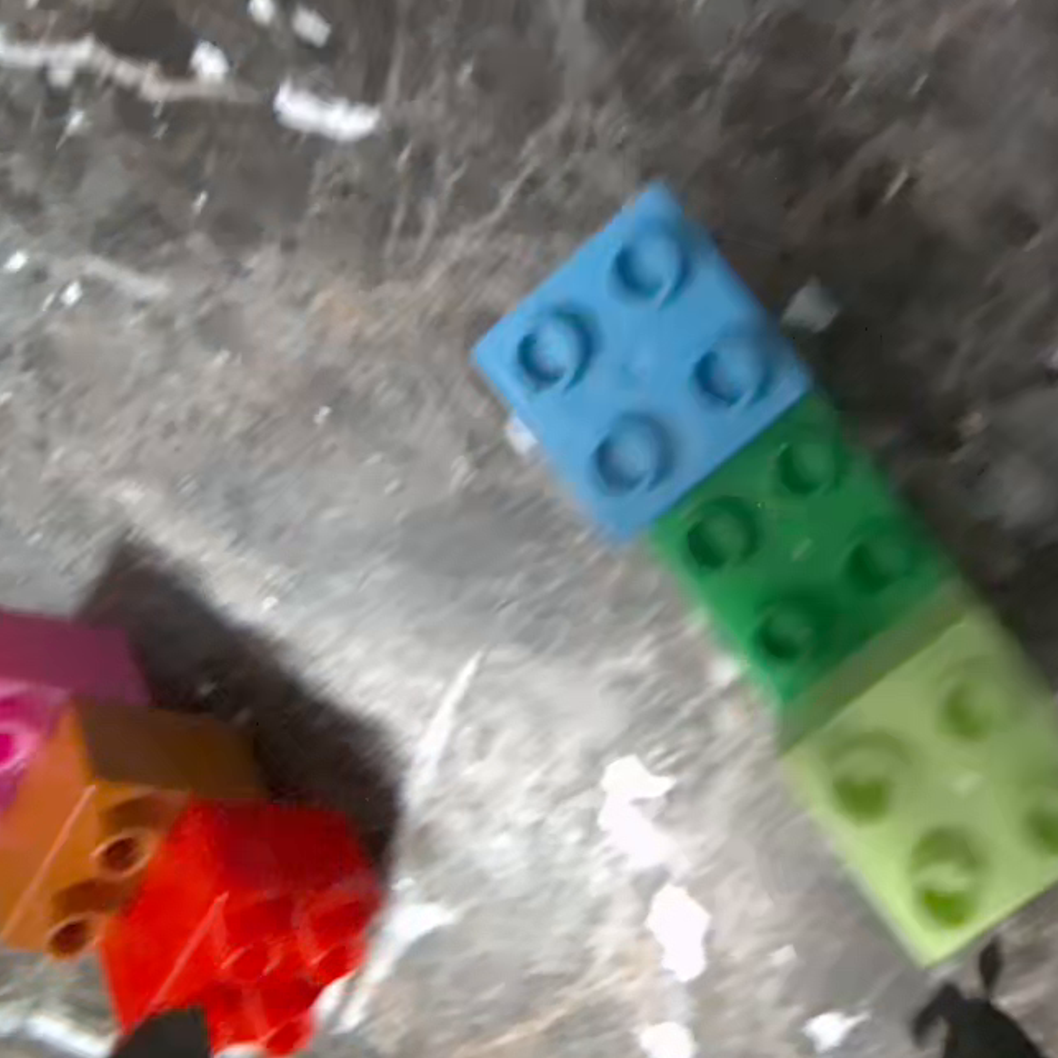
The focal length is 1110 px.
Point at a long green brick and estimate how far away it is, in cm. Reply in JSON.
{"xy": [793, 545], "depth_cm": 16.0}
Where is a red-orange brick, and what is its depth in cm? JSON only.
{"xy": [245, 918], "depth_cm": 16.8}
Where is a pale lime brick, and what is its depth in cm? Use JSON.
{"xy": [958, 784], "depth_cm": 13.9}
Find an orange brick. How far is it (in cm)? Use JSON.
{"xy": [102, 836], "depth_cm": 16.6}
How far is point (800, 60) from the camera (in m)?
0.173
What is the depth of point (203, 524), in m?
0.199
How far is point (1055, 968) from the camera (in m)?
0.179
